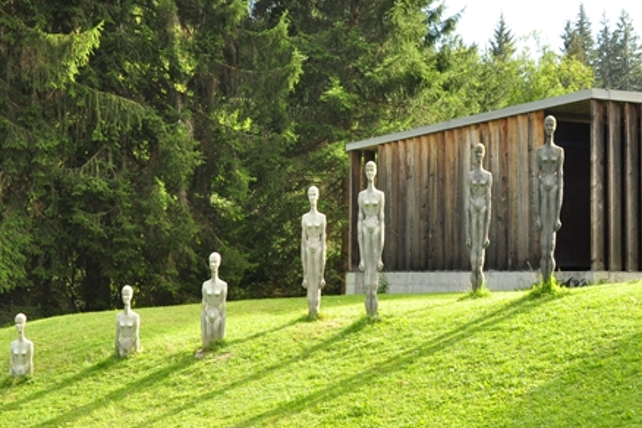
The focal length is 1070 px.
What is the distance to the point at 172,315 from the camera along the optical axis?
63.9 ft

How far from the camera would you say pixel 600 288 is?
14.0 metres

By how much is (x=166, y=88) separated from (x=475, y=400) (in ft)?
66.1

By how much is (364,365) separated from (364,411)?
5.12 ft

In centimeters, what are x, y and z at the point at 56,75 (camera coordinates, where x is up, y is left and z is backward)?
(326, 620, -2522)

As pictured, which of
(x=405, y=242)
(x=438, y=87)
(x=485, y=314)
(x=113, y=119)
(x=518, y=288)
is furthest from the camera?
(x=438, y=87)

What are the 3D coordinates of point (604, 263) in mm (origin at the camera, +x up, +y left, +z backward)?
(-792, -4563, -17004)

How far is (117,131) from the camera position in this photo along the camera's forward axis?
26953 millimetres

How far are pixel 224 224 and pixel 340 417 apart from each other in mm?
18332

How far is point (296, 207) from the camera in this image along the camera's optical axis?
101 feet

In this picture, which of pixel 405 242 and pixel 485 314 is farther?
pixel 405 242

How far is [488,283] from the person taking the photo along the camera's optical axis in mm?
18842

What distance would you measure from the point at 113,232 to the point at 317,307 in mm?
11944

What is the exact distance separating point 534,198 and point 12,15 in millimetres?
14498

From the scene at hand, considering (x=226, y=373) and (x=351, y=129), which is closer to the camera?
(x=226, y=373)

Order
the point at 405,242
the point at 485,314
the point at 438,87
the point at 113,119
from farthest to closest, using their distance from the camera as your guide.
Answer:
the point at 438,87, the point at 113,119, the point at 405,242, the point at 485,314

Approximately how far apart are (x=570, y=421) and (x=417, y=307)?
5.92 m

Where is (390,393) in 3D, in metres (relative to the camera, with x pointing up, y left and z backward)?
(-1.98, -0.77, -11.85)

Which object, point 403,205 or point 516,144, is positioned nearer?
point 516,144

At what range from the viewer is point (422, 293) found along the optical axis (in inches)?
801

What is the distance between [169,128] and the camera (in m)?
27.7

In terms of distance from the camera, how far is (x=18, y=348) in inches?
627

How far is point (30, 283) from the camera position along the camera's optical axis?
83.7 feet
